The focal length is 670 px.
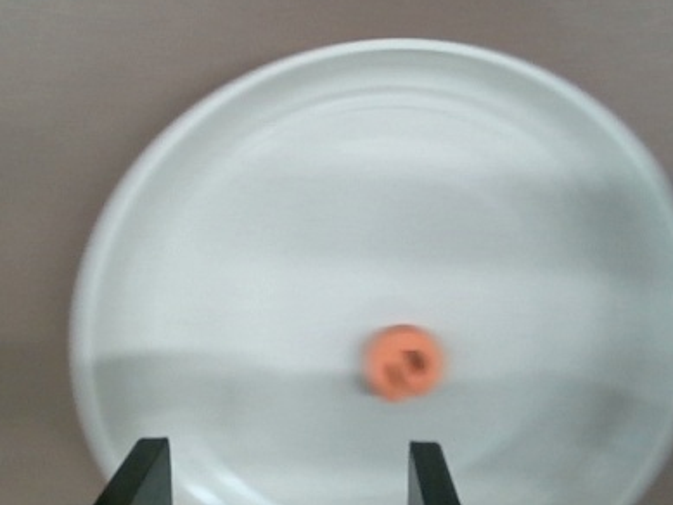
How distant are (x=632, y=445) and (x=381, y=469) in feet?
0.289

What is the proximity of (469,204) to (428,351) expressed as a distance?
53 millimetres

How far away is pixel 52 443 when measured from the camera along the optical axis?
0.243 meters

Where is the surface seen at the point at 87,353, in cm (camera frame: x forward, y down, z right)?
(21.2, 3.2, -7.9)

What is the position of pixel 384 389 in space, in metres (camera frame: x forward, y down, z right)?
(0.233, 0.047, 0.017)

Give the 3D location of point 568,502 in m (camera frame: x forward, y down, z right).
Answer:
(0.242, 0.090, 0.083)

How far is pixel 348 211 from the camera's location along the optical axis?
0.729ft

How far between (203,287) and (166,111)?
5.9 centimetres

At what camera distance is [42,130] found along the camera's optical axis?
0.215 m

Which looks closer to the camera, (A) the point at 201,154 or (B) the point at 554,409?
(A) the point at 201,154

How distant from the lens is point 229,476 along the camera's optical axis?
9.51 inches

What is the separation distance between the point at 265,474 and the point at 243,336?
0.054 metres

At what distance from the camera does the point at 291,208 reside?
22.0 centimetres

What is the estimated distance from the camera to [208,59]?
0.213 metres

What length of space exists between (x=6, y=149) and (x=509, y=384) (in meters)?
0.190

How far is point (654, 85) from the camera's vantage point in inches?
8.76

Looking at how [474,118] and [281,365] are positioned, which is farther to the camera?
[281,365]

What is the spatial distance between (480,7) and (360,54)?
4.8 centimetres

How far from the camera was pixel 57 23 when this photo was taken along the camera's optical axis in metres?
0.208

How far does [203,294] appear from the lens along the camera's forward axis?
0.736 feet
